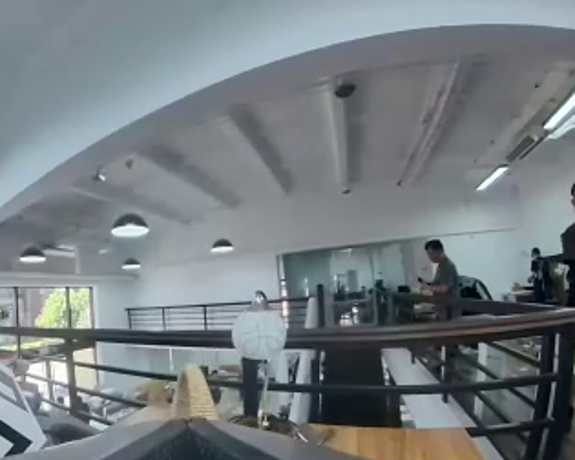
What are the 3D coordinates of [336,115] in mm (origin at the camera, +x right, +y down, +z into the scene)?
(742, -1607, 4088)

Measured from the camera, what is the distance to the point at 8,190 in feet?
5.438

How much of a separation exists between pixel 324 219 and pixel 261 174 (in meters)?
2.021

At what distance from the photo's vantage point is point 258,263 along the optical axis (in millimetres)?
7015

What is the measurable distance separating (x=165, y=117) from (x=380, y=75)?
3.106m

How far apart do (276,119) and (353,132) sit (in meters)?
1.343

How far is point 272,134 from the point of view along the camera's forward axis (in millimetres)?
4748

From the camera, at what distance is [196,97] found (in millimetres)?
1327

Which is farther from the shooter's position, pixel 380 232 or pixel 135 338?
pixel 380 232

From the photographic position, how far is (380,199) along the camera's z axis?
6.863m

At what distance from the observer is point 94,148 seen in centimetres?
146.1

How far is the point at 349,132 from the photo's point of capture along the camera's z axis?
483.6cm

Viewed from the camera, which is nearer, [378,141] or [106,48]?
[106,48]

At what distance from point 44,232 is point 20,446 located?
7.148 m

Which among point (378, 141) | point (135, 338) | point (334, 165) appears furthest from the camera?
point (334, 165)

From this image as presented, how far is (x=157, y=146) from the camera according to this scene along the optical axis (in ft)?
14.013

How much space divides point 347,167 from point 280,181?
56.41 inches

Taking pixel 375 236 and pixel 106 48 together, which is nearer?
pixel 106 48

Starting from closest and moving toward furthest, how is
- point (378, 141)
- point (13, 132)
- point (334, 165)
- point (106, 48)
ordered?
1. point (106, 48)
2. point (13, 132)
3. point (378, 141)
4. point (334, 165)

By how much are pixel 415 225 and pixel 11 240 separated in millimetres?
9084

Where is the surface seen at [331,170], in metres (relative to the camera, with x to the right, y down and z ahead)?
(0.962, -1.279, 6.337)

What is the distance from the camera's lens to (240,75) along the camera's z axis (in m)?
1.261

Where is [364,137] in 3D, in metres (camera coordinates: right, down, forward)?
(1.358, -1.589, 5.046)
